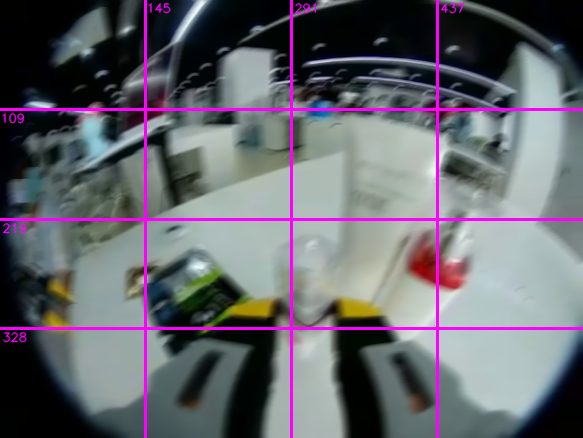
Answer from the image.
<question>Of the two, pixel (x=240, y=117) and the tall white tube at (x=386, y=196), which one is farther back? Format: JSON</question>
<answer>{"estimate": "pixel (x=240, y=117)"}</answer>
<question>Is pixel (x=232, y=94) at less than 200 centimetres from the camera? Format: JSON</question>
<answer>{"estimate": false}</answer>
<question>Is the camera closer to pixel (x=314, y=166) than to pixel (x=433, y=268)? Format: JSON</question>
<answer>{"estimate": false}</answer>
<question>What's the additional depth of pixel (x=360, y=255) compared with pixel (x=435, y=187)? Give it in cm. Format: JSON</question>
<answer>{"estimate_cm": 3.8}</answer>
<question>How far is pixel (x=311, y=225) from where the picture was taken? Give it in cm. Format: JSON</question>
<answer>{"estimate_cm": 32.3}</answer>
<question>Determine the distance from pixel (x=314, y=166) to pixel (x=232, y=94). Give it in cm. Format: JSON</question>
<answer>{"estimate_cm": 426.9}</answer>
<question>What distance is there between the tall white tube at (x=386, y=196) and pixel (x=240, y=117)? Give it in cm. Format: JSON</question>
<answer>{"estimate_cm": 452.3}</answer>
